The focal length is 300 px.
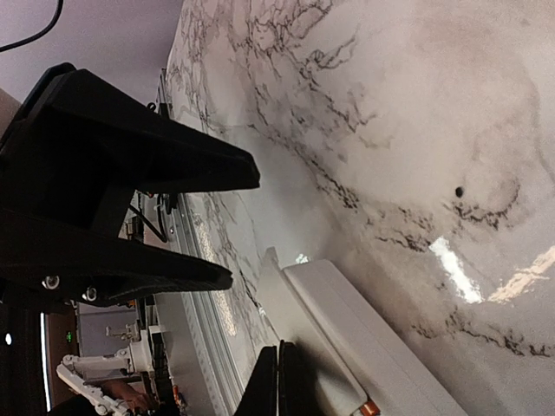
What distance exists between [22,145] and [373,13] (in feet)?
0.423

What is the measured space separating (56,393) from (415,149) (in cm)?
561.8

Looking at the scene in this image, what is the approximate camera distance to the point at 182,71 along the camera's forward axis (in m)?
0.349

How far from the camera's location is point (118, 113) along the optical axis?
84 millimetres

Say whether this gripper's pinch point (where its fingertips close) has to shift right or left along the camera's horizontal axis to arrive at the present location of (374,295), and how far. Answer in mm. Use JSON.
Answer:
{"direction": "right", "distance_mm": 32}

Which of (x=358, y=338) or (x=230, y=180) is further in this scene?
(x=230, y=180)

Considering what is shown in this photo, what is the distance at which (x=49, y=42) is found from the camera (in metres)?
0.381

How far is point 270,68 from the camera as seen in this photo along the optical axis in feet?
0.488

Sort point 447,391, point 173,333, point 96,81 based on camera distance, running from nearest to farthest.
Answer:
point 447,391, point 96,81, point 173,333

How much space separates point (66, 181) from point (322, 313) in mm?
107

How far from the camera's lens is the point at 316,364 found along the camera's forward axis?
8.0 centimetres

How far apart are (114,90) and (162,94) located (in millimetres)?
472

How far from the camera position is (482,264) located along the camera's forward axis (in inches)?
2.37

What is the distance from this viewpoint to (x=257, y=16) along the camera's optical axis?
16.2 cm

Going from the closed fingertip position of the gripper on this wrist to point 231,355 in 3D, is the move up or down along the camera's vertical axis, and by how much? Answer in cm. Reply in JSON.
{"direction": "down", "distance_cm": 6.9}

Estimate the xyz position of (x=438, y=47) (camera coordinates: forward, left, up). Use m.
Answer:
(0.066, -0.047, 0.044)

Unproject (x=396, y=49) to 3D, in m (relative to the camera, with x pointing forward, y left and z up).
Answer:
(0.079, -0.039, 0.049)

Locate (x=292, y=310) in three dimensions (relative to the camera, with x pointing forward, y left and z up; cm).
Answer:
(9.1, -0.7, -3.3)

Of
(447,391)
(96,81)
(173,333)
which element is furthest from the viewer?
(173,333)

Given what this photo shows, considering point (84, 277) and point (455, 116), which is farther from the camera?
point (84, 277)

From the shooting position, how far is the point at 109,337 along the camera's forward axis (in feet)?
9.030

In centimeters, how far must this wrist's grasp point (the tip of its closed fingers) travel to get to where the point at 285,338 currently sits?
0.7

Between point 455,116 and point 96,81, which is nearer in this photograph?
point 455,116

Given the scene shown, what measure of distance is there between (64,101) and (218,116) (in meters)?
0.148

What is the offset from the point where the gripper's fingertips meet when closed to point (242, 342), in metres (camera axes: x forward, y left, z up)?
(0.102, 0.022, -0.045)

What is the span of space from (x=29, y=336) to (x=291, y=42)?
5398 millimetres

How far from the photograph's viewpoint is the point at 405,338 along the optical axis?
0.081m
